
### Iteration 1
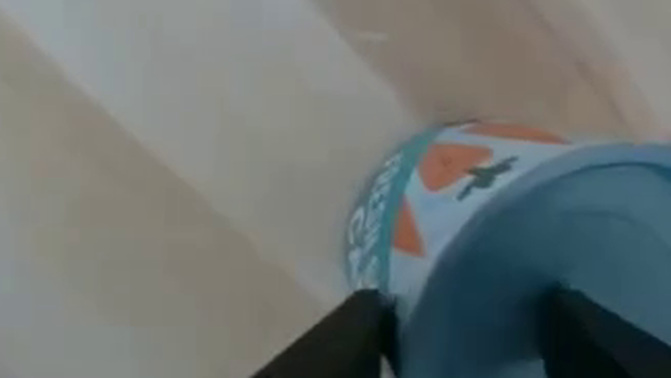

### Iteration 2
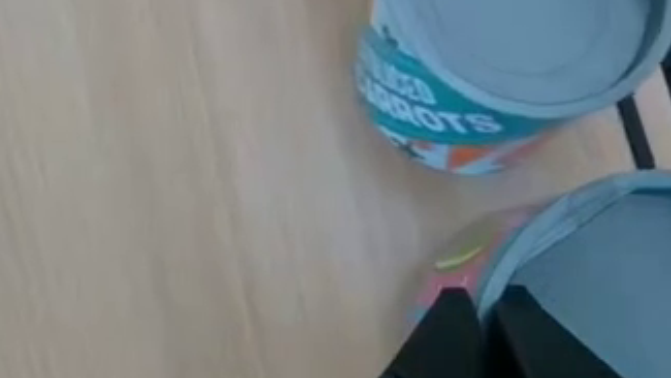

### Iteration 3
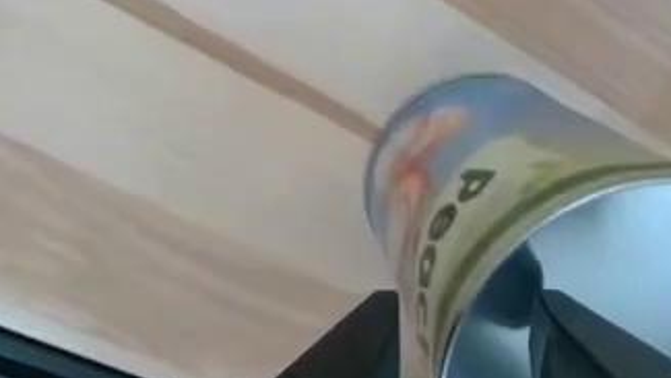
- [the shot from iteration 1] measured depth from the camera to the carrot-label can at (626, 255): 9.9 cm
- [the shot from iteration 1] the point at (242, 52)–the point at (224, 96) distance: 0.8 cm
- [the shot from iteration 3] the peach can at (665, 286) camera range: 10.3 cm
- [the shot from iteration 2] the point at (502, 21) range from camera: 13.0 cm
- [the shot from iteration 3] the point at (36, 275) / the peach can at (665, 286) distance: 14.6 cm
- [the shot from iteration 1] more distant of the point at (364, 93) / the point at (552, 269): the point at (364, 93)
